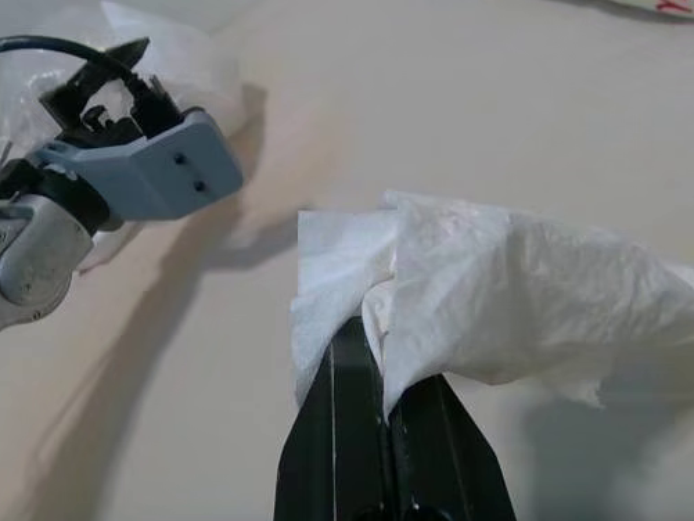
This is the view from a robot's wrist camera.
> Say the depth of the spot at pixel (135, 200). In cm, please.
27.7
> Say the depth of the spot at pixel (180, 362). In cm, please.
36.8
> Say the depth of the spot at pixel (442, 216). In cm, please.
10.6
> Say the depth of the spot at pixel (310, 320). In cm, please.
10.3
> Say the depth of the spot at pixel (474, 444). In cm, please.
7.1
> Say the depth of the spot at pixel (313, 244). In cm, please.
12.9
